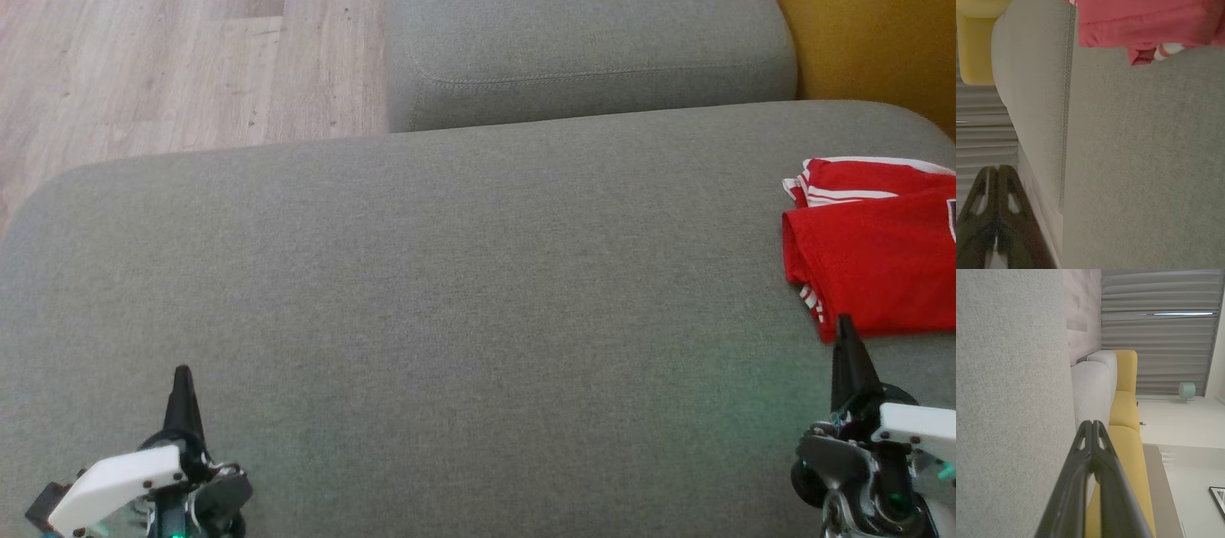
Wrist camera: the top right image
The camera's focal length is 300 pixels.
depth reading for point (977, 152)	372.6 centimeters.
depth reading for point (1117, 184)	25.8 centimeters.
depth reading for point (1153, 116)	21.3 centimeters.
